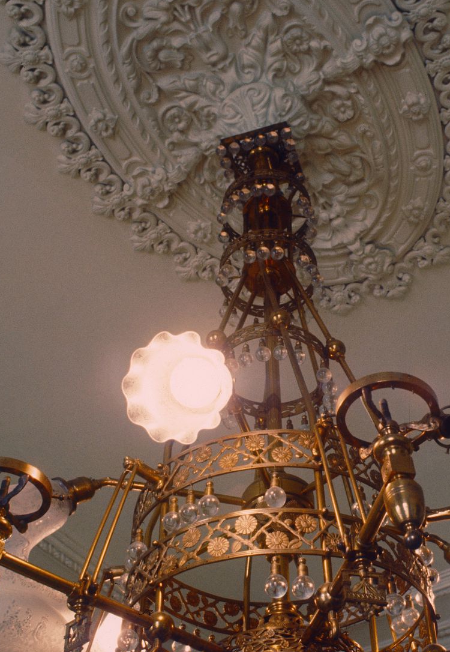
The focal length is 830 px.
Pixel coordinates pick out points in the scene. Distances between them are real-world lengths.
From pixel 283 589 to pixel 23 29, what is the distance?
1620mm

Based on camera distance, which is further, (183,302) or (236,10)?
(183,302)

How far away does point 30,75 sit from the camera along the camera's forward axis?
7.63 feet

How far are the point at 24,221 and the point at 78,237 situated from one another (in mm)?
166

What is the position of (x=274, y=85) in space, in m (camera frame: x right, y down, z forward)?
(0.14, -0.65, 2.31)

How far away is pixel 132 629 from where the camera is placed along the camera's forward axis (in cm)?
153

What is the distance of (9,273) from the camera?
268 cm

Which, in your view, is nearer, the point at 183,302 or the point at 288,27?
the point at 288,27

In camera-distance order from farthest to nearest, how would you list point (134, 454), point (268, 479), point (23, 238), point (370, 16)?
1. point (134, 454)
2. point (23, 238)
3. point (370, 16)
4. point (268, 479)

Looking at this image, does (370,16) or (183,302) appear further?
(183,302)

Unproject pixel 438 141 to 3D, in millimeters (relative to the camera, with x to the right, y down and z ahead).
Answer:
(605, -520, 2350)

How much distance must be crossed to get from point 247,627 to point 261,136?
133 centimetres

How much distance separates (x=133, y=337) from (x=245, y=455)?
53.4 inches

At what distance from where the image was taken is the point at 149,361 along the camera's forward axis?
1.64 metres

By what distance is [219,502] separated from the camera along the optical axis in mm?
1519

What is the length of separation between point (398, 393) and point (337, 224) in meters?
0.75

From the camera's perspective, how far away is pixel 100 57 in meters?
2.30

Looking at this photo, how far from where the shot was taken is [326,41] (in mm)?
2226

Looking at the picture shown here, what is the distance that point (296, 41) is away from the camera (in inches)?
88.4

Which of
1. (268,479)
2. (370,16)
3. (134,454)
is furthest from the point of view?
(134,454)

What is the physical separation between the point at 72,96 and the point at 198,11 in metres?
0.42

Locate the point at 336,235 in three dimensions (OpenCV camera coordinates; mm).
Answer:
(350, -281, 2590)

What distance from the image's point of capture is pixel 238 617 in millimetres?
2038
